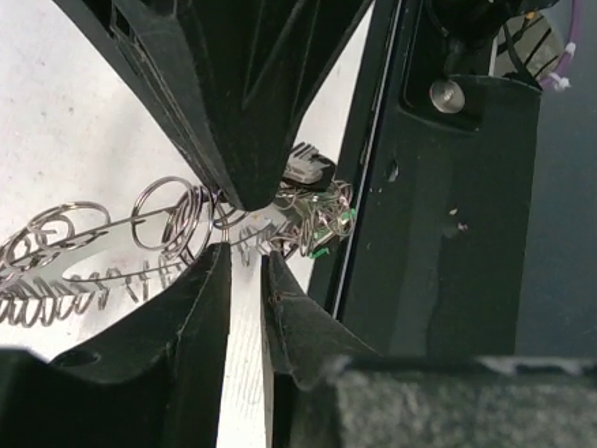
Prompt: What's the extra depth of the surface at (458,145) beyond the surface at (29,136)?
Response: 0.09 metres

Prompt: Find the distance between the surface at (239,181) and the camera.
Response: 0.13 metres

Prompt: what is distance between the surface at (143,32) and the surface at (359,249)
Response: 0.31 metres

Prompt: Depth estimate for the surface at (564,91), please.
Response: 0.48 metres

Prompt: Would you say the surface at (359,249) sits under 0.3 metres away from the camera?
Response: no

Prompt: How far is the surface at (564,91) away from the surface at (29,136)?
Response: 0.44 metres

Prompt: Report the point-to-point distance between the surface at (239,181) and the surface at (45,100).
Response: 0.28 metres

Prompt: Along the viewing direction, how far away is the surface at (45,100)?
Response: 0.35 metres

